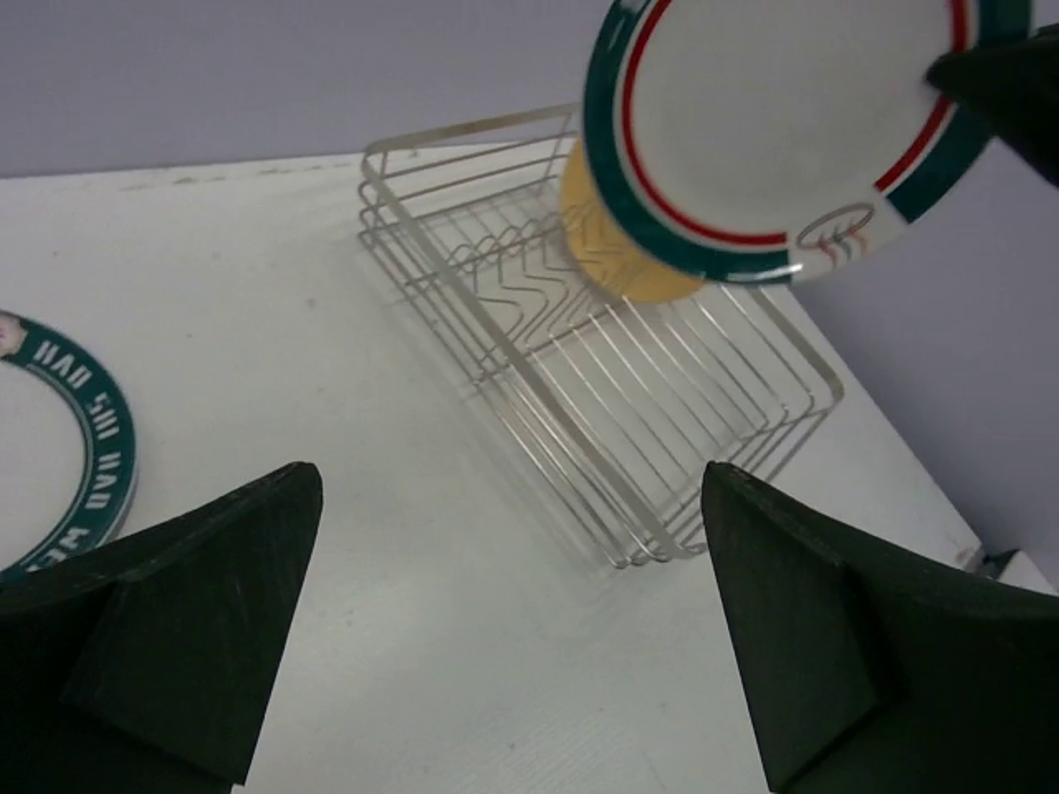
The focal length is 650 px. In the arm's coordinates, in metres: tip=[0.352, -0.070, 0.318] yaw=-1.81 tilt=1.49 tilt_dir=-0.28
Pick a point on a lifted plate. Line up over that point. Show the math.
Lifted plate: pixel (778, 116)
Going straight down, the gripper lands at: (300, 703)
Error right in the image ≈ 0.141 m
Error up in the image ≈ 0.236 m
Image right, in the arm's axes = (cos(yaw), sin(yaw)) = (cos(-1.81), sin(-1.81)) = (-0.237, -0.972)
Image up, in the arm's axes = (-sin(yaw), cos(yaw)) = (0.972, -0.237)
Move = error right · image right + error up · image up = 0.141 · (-0.237, -0.972) + 0.236 · (0.972, -0.237) = (0.196, -0.193) m
New position = tip + move = (0.352, -0.070) + (0.196, -0.193) = (0.548, -0.263) m
Length of the move = √(0.196² + (-0.193)²) = 0.275 m
Lined up before the move (within 0.02 m)? 0.275 ≥ 0.02, so no
